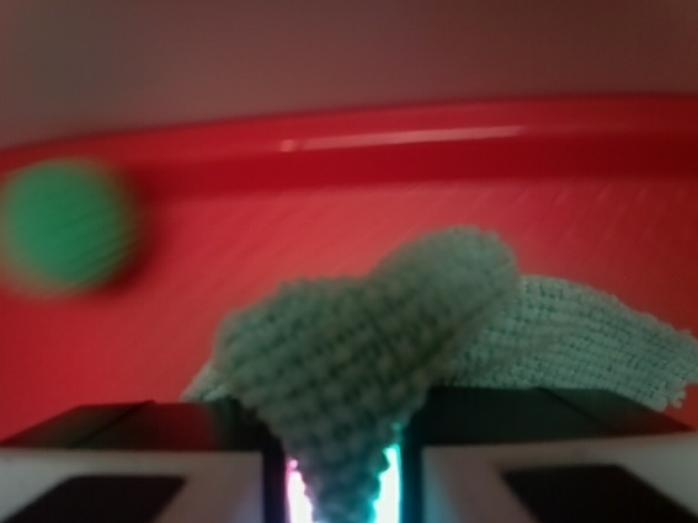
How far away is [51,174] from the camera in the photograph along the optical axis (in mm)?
97

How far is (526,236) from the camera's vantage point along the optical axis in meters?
0.112

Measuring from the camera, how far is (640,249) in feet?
0.353

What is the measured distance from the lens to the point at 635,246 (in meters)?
0.108

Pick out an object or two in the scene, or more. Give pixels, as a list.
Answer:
- green ball (60, 228)
- blue cloth (371, 348)

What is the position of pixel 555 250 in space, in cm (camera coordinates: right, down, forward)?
(5.6, -0.3, 11.1)

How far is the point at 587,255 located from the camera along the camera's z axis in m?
0.109

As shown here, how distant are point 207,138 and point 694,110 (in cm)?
12.6

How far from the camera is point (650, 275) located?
107 millimetres

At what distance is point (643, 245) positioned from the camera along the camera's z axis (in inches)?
4.24

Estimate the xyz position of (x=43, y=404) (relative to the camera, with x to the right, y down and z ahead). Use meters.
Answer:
(-0.106, 0.049, 0.127)

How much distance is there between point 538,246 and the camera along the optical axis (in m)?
0.111
